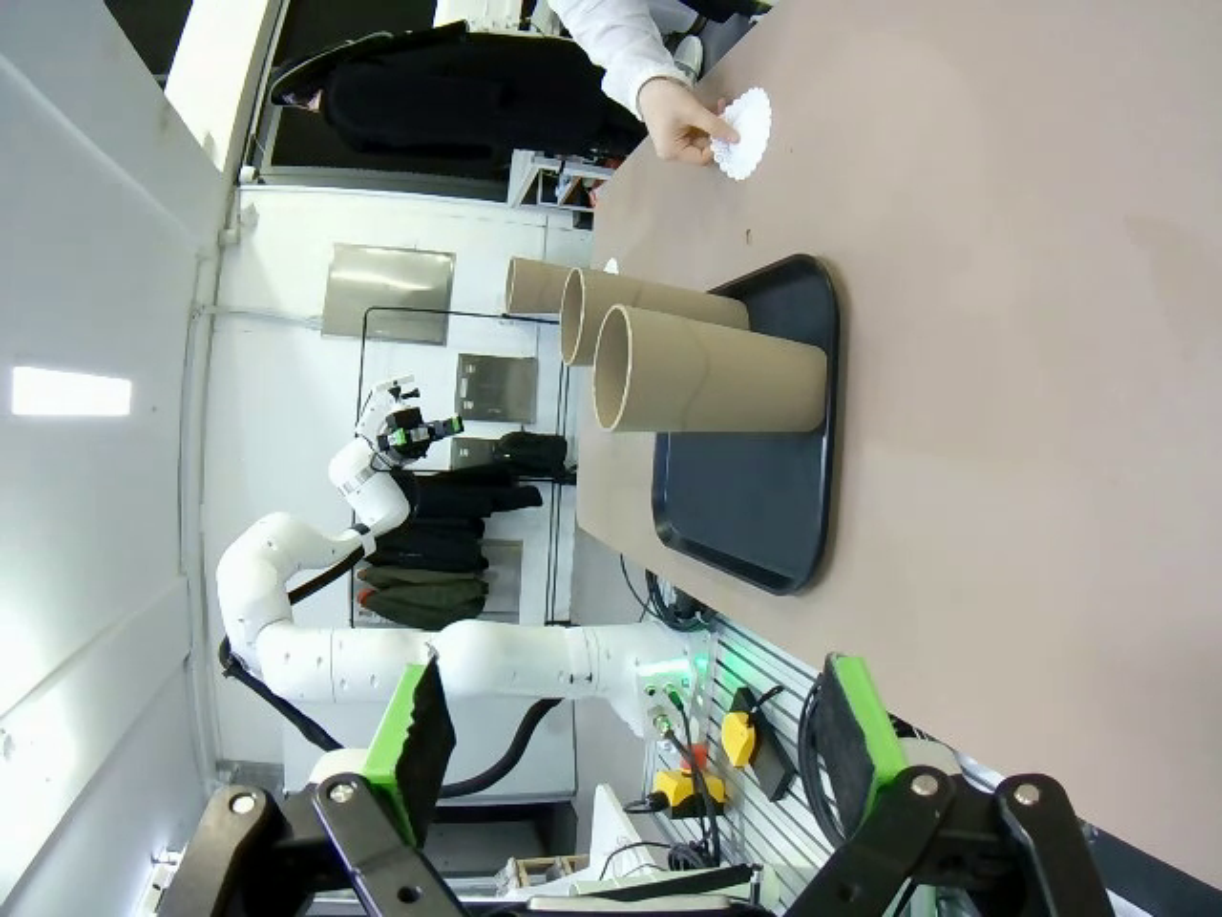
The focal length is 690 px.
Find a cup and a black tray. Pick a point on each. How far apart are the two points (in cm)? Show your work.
Cup: pixel (673, 373), depth ≈ 43.2 cm
Black tray: pixel (739, 497), depth ≈ 61.5 cm
Offset across the image ≈ 11.2 cm
Depth offset = 61.5 − 43.2 = 18.3 cm
Distance = √(offset across the image² + depth offset²) = √(11.2² + 18.3²) = 21.5 cm
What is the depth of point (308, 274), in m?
3.942
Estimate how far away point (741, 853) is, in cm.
83.3
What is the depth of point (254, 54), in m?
3.505
